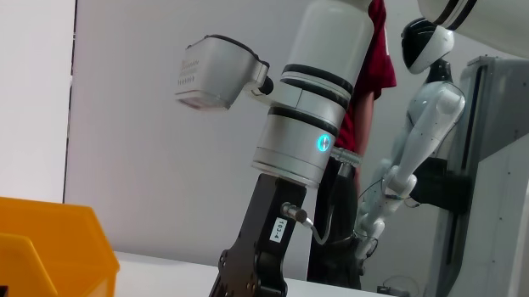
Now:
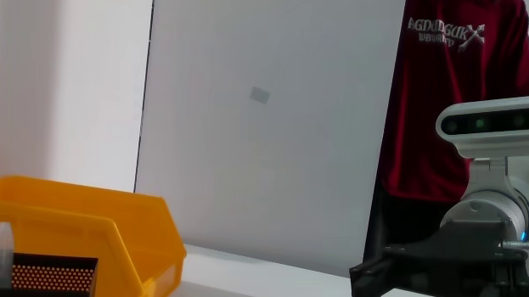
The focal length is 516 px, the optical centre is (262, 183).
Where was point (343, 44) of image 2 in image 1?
[282, 40]
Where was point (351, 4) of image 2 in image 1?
out of view
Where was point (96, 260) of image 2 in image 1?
[6, 288]
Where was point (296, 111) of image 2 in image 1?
[236, 109]
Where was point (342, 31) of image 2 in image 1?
[281, 26]
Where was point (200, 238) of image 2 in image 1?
[138, 245]
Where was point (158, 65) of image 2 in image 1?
[85, 61]
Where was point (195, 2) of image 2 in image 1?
out of view
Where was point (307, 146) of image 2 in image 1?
[248, 145]
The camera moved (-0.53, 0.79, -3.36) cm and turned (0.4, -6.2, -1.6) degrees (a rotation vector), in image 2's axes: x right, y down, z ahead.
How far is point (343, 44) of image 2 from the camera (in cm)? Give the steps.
In image 1: (282, 40)
Lens distortion: small
Corrected for the turn = (282, 40) rotated by (-0.4, 6.2, 1.6) degrees = (342, 44)
Disparity in x = 342 - 343 = -1 px, too small to triangulate
Depth ≈ 80.6 cm
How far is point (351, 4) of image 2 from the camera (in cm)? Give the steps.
In image 1: out of view, so can't triangulate
Depth ≈ 79.7 cm
